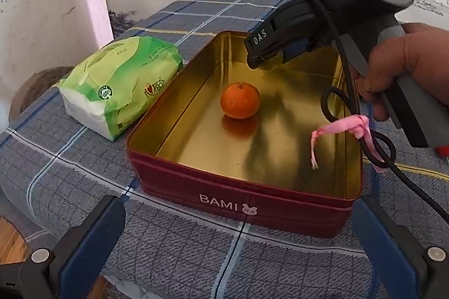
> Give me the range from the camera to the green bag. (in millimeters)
264 millimeters
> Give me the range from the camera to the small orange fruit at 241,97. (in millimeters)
271 millimeters
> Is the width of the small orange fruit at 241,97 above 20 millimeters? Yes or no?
yes
